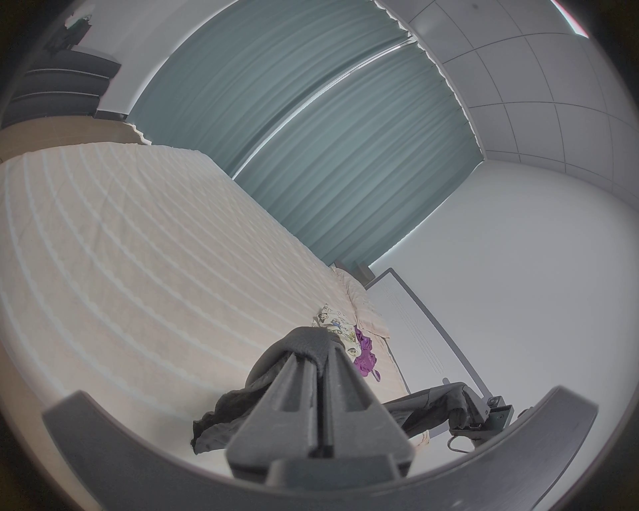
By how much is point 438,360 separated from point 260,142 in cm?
223.2

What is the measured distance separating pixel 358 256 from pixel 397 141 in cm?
135.8

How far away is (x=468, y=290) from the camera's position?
1.065m

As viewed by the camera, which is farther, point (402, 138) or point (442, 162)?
point (442, 162)

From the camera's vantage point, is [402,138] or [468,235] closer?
[468,235]

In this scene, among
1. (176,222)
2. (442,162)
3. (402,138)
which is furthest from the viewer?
(442,162)

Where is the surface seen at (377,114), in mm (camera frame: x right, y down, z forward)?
(571, -1378, 1345)

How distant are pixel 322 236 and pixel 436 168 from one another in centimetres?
156.4

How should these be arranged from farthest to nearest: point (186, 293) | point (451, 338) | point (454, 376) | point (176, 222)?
1. point (451, 338)
2. point (454, 376)
3. point (176, 222)
4. point (186, 293)

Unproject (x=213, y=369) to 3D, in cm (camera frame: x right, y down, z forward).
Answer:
(-22.0, 23.9, 28.3)

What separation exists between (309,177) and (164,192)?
1290 millimetres

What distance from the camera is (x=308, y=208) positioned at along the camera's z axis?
1.708 metres

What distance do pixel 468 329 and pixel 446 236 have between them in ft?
3.218

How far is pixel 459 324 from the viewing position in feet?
3.169

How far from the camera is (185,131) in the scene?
117.8 cm

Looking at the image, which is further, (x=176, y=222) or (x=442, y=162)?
(x=442, y=162)

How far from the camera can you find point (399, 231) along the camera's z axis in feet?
6.439

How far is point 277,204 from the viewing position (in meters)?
1.648

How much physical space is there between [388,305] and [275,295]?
47.30 inches

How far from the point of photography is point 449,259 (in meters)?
1.352

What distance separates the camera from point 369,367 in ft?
2.478

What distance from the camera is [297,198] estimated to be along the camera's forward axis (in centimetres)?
165.0

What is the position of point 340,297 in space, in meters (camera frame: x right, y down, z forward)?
(0.159, 0.312, 1.236)
